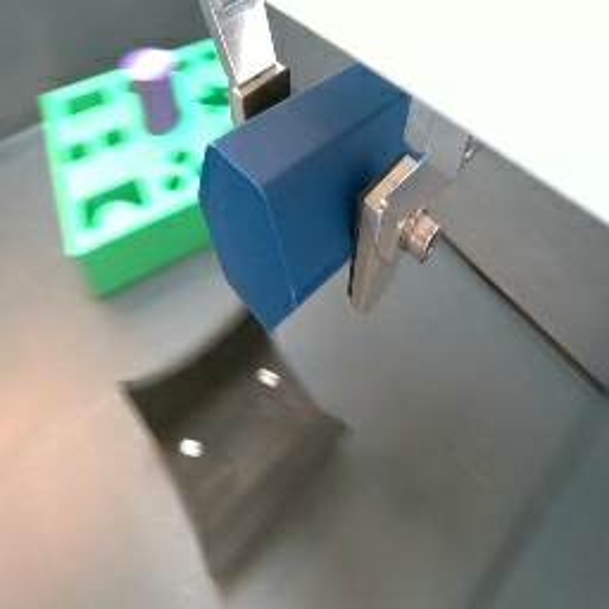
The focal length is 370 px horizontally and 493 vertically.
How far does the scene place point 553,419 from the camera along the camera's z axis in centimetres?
31.5

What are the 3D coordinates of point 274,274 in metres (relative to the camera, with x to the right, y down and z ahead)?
(-0.007, -0.007, 0.115)

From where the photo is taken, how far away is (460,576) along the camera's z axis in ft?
0.863

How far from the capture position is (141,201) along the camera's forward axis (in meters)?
0.397

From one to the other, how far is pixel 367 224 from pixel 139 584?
0.261m

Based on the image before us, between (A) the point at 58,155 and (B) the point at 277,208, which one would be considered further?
(A) the point at 58,155

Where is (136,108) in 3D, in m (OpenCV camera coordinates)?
(-0.191, -0.175, 0.437)

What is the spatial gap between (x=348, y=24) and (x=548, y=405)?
340 mm

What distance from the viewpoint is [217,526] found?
265 mm

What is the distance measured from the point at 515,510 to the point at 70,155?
500mm

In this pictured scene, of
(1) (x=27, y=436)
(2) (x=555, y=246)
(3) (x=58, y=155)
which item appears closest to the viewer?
(1) (x=27, y=436)

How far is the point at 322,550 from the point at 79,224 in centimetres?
30.8

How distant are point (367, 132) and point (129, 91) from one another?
1.434 ft

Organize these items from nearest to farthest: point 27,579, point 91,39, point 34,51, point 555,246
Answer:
1. point 27,579
2. point 555,246
3. point 34,51
4. point 91,39

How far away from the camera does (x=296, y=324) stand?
1.178ft

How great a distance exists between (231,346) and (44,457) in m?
0.168

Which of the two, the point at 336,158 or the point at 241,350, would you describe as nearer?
the point at 336,158

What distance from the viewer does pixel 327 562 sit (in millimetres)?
267

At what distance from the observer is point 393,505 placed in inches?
11.21

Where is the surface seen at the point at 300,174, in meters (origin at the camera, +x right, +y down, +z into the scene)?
(0.001, -0.028, 0.105)

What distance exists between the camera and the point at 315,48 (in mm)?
508

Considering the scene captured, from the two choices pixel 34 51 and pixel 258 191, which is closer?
pixel 258 191

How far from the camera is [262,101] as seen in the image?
13.7 cm
